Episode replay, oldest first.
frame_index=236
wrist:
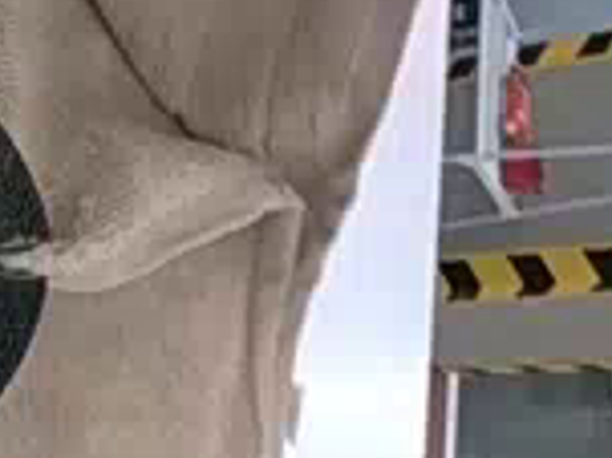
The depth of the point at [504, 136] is 209 cm.
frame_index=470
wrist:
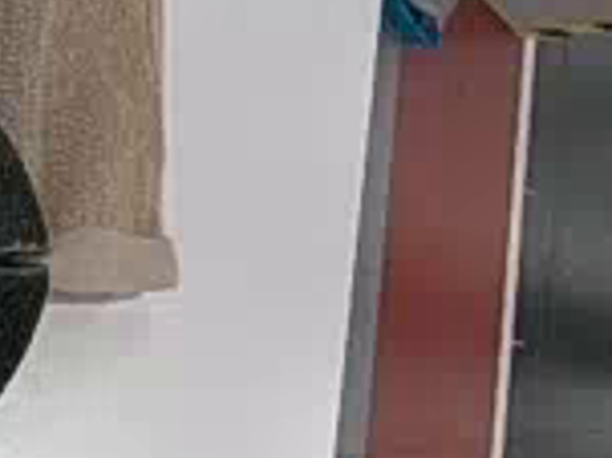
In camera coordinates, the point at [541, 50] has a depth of 310 cm.
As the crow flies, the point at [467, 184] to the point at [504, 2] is 55 cm.
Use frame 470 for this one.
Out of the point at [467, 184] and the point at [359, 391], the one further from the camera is the point at [467, 184].
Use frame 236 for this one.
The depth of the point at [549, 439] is 443 cm.
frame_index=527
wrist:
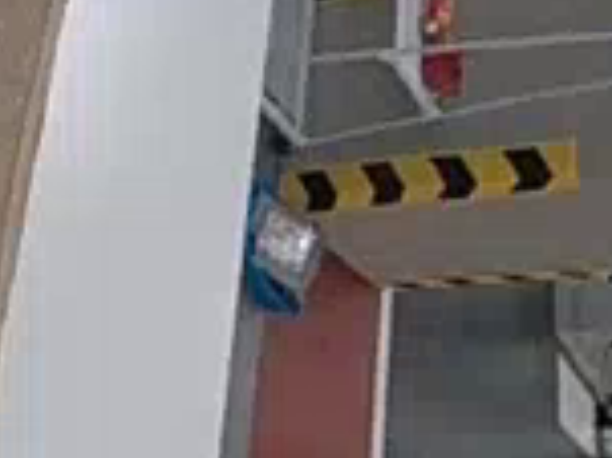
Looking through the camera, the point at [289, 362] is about 242 cm away.
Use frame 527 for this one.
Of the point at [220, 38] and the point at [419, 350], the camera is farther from the point at [419, 350].
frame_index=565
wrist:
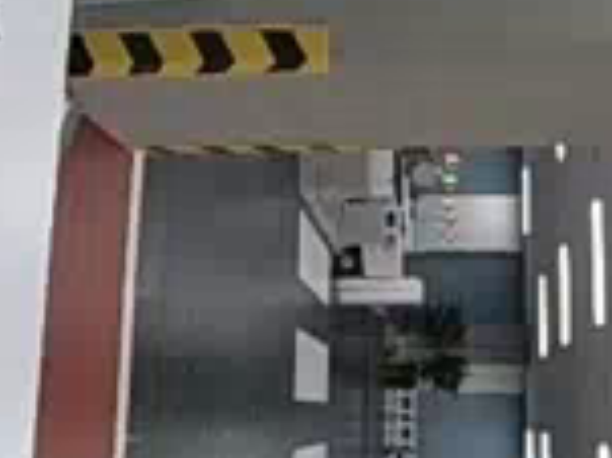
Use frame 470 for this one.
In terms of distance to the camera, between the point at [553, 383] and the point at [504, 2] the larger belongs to the point at [553, 383].
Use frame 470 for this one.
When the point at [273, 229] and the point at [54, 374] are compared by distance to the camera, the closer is the point at [54, 374].
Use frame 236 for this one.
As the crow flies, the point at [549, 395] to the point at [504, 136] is 278 cm.
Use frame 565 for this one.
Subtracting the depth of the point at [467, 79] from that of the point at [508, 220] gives 1053 cm.
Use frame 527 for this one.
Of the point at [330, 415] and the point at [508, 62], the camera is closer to the point at [508, 62].
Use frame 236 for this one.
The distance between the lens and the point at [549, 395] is 452 cm.
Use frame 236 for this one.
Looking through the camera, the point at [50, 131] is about 27 cm away.
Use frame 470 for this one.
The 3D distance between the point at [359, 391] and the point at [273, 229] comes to 171 cm.
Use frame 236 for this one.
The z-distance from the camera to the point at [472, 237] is 224 cm.
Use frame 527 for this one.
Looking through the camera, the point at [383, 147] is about 230 cm away.
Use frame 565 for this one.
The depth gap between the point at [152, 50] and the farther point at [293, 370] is 443 cm.
